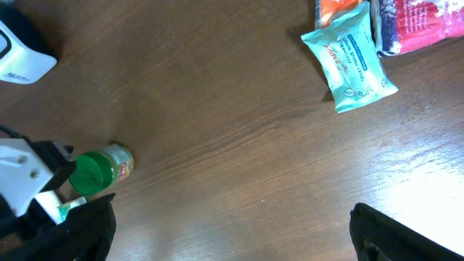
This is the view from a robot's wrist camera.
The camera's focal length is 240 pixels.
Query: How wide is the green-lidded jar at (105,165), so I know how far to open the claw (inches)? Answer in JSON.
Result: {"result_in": 2.3}
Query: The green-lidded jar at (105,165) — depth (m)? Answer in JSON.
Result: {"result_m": 0.359}
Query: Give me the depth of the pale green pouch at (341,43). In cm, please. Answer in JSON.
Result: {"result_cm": 28.6}
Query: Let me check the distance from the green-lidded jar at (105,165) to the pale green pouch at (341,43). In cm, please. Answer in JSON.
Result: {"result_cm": 37.1}
